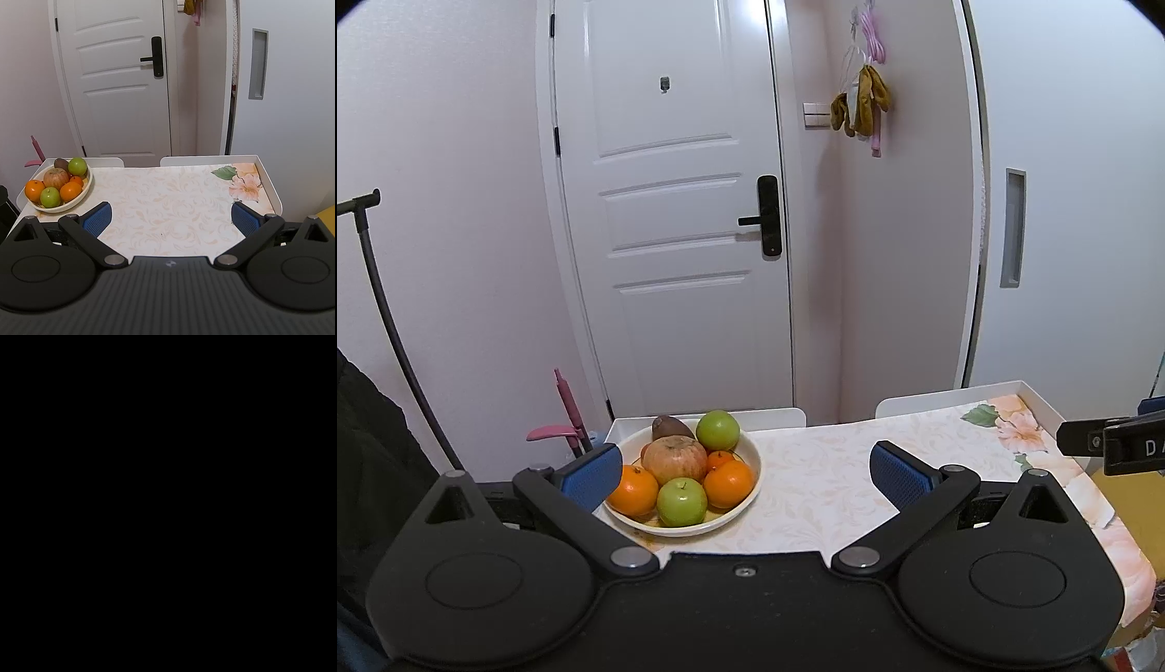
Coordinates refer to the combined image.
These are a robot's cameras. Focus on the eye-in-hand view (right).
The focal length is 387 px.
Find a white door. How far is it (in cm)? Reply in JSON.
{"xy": [673, 206], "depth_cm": 119.7}
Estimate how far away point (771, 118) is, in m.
1.07
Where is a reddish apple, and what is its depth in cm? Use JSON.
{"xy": [675, 459], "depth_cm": 40.3}
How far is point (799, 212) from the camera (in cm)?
121.2
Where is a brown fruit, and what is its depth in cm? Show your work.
Pixel: (670, 426)
Opposite edges: (651, 427), (688, 427)
Apparent span = 688 − 651 = 37 px
True span ≈ 4.6 cm
Depth = focal length × true span ÷ apparent span = 387 × 4.6 ÷ 37 = 48.1 cm
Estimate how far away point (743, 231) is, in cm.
123.8
